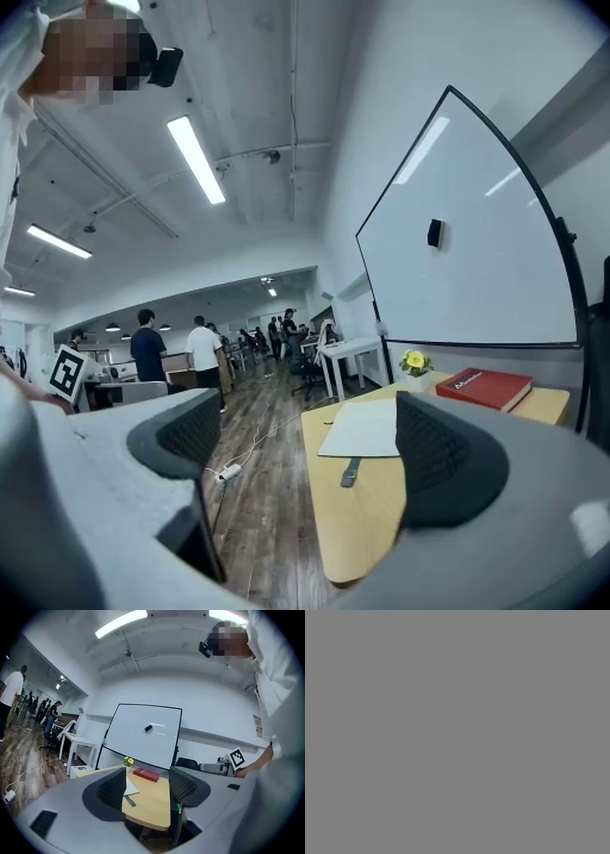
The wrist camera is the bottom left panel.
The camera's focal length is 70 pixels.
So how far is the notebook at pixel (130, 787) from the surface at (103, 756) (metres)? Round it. roughly 1.5 metres
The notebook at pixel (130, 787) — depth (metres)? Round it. roughly 0.4 metres
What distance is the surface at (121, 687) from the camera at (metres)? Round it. roughly 1.8 metres
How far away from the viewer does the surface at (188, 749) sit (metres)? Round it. roughly 1.1 metres
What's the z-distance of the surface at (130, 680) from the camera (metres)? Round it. roughly 1.8 metres
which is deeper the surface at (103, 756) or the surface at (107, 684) the surface at (107, 684)
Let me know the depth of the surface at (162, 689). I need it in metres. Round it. roughly 1.5 metres
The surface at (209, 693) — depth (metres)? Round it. roughly 1.2 metres
